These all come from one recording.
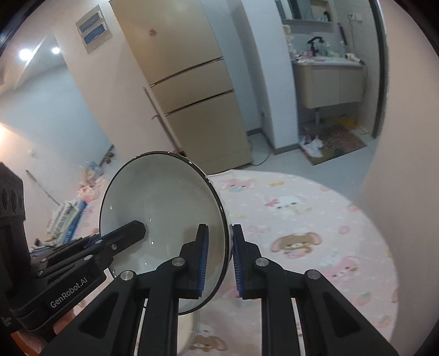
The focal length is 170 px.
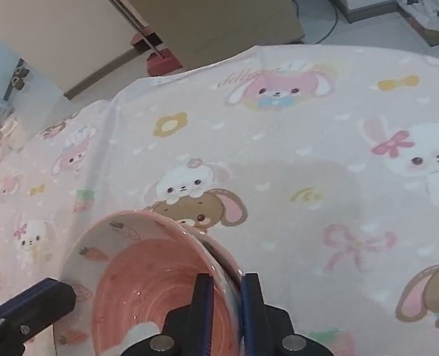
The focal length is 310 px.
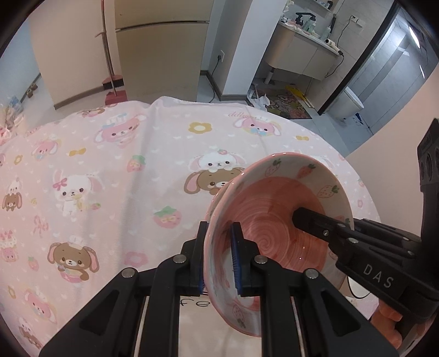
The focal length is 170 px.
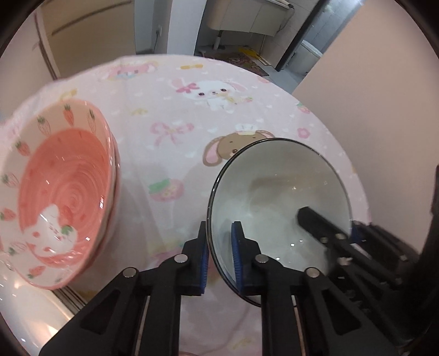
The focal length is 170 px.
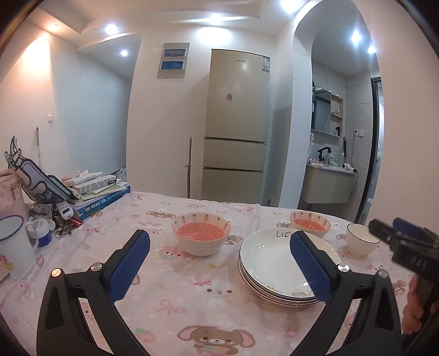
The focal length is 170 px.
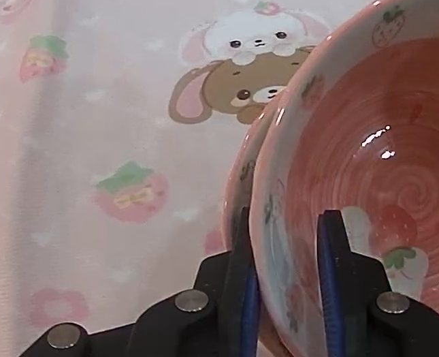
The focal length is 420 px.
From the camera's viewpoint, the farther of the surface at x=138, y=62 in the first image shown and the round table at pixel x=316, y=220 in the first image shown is the surface at x=138, y=62 in the first image shown.
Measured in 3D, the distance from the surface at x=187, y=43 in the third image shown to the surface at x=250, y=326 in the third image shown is 111.1 cm.
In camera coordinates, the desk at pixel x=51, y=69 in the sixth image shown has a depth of 18.9 cm.
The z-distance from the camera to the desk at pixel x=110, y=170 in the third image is 19.1 cm.
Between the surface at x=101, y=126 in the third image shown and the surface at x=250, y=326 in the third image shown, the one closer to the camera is the surface at x=250, y=326 in the third image shown.
